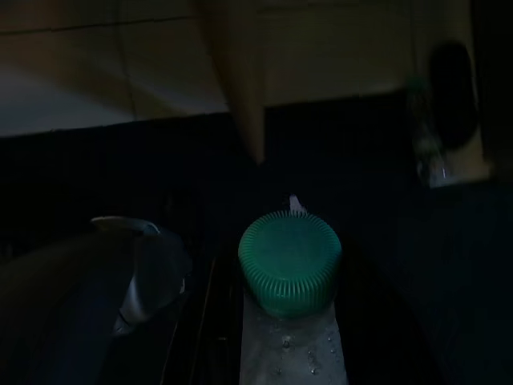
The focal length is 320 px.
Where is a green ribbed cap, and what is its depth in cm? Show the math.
Position in the image: (289, 250)
Edges: (290, 212), (290, 317)
Apparent size = 317 - 212 = 105 px
True size ≈ 3.0 cm
Distance from the camera = focal length × true size / apparent size = 320 × 3.0 / 105 = 9.1 cm
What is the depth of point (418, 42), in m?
0.589
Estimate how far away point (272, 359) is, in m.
0.083
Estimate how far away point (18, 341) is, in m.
0.111
